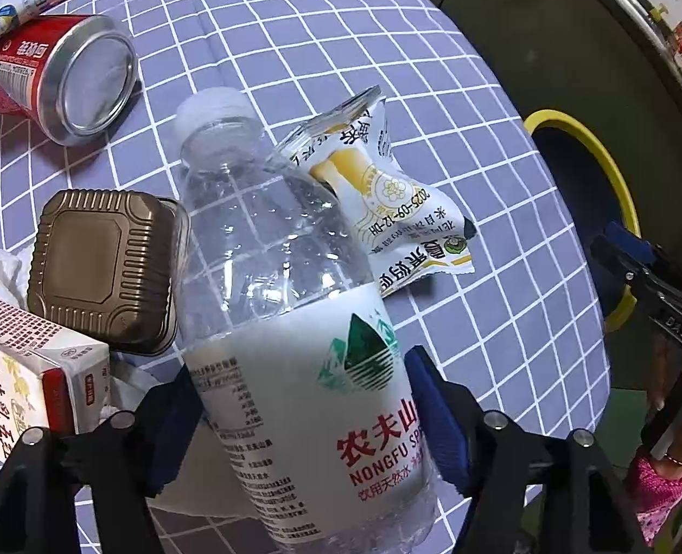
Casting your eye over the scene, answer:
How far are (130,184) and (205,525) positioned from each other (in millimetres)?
164

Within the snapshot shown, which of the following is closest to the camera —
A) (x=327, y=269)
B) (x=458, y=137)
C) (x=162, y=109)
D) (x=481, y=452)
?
(x=481, y=452)

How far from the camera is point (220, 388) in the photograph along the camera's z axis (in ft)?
0.27

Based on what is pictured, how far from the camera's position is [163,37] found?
140mm

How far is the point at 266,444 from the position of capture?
7.9cm

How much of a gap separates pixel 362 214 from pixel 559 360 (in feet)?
0.51

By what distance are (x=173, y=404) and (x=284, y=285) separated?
0.05m

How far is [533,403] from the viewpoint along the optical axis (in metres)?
0.16

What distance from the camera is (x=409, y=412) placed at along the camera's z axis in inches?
3.58

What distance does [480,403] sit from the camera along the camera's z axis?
0.495 feet

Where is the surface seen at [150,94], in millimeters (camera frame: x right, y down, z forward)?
(-97, -96, 134)

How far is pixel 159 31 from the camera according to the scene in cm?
14.0

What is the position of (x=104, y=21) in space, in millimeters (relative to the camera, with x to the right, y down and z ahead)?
(-92, -106, 80)

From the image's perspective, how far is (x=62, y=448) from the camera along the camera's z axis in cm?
5.5

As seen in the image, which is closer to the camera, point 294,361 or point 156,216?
point 294,361

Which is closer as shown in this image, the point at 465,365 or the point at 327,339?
the point at 327,339

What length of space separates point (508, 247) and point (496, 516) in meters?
0.15

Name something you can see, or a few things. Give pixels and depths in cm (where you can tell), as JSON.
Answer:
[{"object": "squeezed tube", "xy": [20, 17]}, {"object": "red can", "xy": [52, 71], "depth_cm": 7.1}, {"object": "clear water bottle", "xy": [286, 326]}, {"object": "brown ribbed container", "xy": [107, 266], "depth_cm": 9.7}, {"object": "snack wrapper", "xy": [389, 196], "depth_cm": 11.0}, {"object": "worktop", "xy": [286, 23], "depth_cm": 15.9}]
